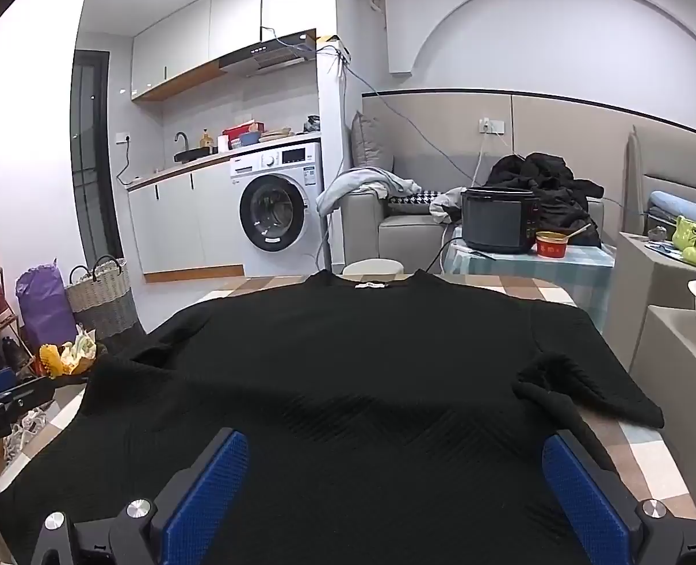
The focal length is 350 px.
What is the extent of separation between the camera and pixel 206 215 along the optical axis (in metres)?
2.749

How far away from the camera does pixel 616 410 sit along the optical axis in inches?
9.68

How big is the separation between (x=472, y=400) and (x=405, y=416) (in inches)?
2.40

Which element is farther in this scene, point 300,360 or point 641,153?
point 641,153

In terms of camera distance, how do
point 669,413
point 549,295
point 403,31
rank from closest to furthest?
point 669,413 → point 549,295 → point 403,31

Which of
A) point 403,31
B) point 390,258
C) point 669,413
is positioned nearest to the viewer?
point 669,413

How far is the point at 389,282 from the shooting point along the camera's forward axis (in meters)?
0.663

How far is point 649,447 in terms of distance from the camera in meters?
0.195

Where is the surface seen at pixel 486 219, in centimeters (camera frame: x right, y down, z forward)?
(46.9, -22.7, 113.7)

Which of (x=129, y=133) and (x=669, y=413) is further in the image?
(x=129, y=133)

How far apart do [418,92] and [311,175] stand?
1.278 m

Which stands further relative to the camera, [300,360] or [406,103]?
[406,103]

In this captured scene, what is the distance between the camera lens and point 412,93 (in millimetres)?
2687

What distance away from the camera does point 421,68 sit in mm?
2646

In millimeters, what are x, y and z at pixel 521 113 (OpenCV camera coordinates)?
(1412, -1519, 2512)

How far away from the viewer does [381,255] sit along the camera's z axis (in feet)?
6.565

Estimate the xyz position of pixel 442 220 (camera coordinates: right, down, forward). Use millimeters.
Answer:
(508, -348, 1874)

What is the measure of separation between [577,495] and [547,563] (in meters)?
0.136

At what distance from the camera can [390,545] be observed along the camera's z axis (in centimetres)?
17.5

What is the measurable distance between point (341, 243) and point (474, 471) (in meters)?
2.251

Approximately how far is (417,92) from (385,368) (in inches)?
115.96

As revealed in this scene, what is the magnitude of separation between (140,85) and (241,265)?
2.450 m

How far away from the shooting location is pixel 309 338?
0.454 m
